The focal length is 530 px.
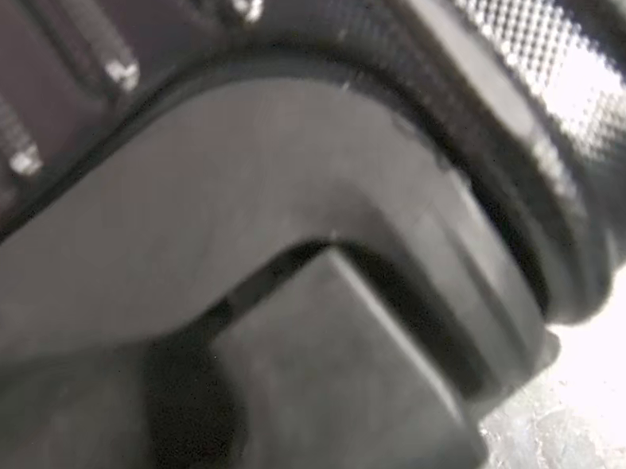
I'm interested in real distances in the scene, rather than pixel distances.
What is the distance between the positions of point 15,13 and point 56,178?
2.6 cm

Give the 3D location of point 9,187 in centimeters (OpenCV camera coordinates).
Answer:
(-4.9, -0.7, 8.0)

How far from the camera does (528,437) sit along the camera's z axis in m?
0.290

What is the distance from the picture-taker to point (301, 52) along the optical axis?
0.255ft

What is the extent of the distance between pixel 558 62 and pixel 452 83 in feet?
0.045

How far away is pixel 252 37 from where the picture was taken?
7.7 centimetres

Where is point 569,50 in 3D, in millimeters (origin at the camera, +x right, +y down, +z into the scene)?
(33, -23, 76)

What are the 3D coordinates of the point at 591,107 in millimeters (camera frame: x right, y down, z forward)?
(36, -16, 77)

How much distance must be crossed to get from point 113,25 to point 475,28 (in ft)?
0.172

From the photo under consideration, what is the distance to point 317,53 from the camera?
0.255 feet

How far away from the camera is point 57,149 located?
8.0 cm

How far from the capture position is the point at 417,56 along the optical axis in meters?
0.076

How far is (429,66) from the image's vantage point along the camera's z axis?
0.248 feet

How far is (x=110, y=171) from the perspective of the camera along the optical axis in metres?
0.079

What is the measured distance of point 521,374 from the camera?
0.088 meters
